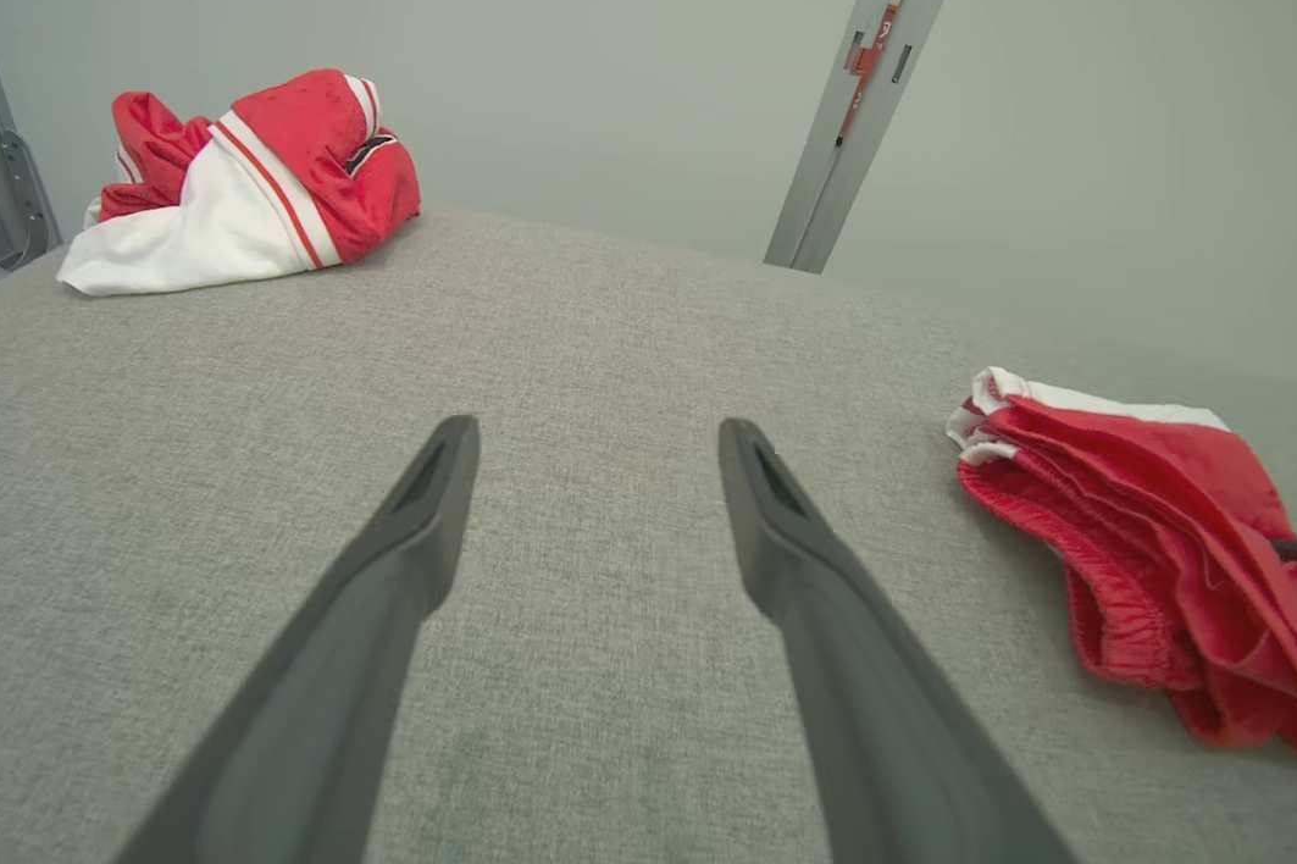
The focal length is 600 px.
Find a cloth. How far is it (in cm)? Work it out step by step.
Location: (262, 194)
Endpoints: (99, 197), (410, 161)
Size in pixels = sqrt((410 - 99)**2 + (197 - 161)**2) = 313 px
Actual size ~ 17.2 cm
Distance = focal length * actual size / size in pixels = 600 * 17.2 / 313 = 33.0 cm
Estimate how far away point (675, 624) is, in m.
0.183
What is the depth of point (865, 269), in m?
0.720
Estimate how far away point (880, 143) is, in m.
0.635
